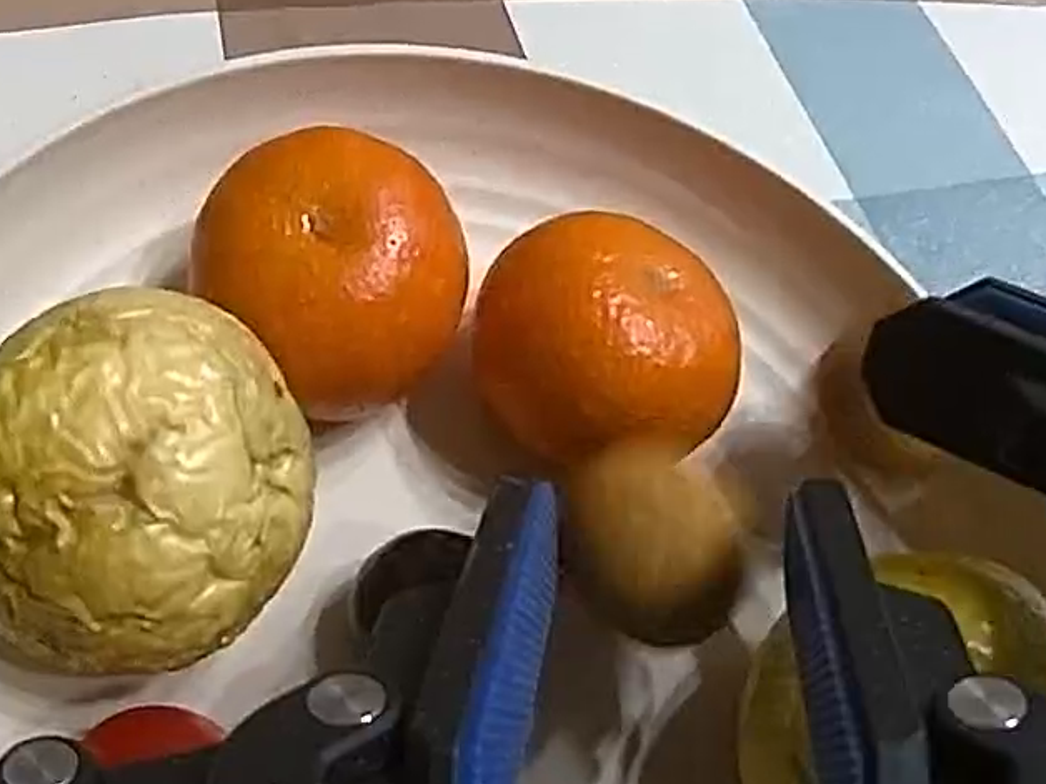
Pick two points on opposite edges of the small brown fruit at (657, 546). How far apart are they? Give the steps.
Actual size ≈ 2.9 cm
Opposite edges: (647, 441), (668, 647)
Size in pixels = sqrt((668 - 647)^2 + (647 - 441)^2) = 207 px
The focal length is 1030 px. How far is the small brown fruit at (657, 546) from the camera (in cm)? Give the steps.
Depth = focal length * actual size / size in pixels = 1030 * 2.9 / 207 = 14.4 cm
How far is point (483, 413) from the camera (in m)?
0.186
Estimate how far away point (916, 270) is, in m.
0.262
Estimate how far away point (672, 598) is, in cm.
13.2
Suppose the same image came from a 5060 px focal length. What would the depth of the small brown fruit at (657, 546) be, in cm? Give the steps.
Depth = focal length * actual size / size in pixels = 5060 * 2.9 / 207 = 70.9 cm
